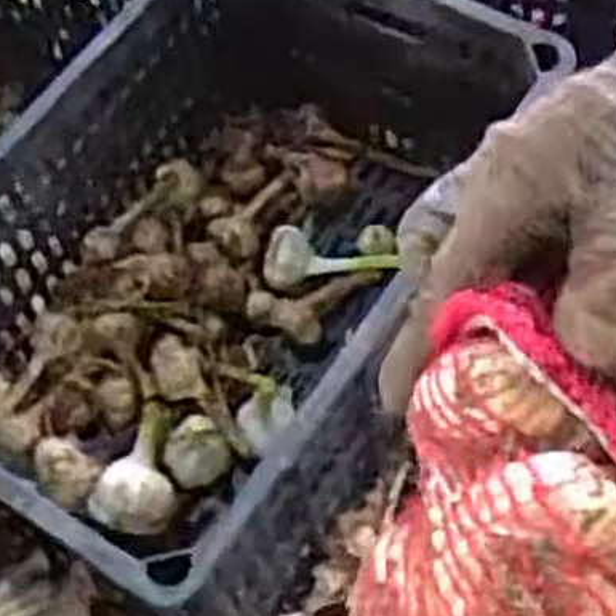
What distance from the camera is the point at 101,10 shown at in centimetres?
95.0

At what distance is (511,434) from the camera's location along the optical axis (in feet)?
1.003

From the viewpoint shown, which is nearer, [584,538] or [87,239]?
[584,538]

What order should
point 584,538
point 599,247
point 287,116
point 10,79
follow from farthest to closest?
point 10,79 > point 287,116 > point 599,247 > point 584,538

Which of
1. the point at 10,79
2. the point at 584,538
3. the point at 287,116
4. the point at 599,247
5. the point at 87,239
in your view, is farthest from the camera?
the point at 10,79

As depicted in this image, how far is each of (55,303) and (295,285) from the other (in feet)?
0.602

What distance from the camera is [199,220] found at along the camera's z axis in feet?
3.013

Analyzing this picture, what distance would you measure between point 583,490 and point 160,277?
61.6cm

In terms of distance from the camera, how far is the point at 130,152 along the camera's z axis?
2.865 feet

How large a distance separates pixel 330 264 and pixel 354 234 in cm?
3.8

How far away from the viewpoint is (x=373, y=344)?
0.663 metres

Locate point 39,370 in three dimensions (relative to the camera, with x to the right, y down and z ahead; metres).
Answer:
(-0.192, 0.044, 0.845)

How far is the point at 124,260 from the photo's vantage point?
86.7cm

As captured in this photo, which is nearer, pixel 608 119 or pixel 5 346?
pixel 608 119

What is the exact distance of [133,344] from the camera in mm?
861

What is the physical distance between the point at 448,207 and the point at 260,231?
0.589 m

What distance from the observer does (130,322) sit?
859 millimetres

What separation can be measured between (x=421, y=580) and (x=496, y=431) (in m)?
0.045

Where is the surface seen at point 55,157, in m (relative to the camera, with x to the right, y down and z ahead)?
(-0.179, -0.106, 0.828)

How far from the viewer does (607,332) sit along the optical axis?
30.6 cm

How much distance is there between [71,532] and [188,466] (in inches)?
7.70

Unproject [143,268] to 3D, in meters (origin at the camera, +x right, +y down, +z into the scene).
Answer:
(-0.122, -0.030, 0.870)

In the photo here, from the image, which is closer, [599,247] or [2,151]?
[599,247]
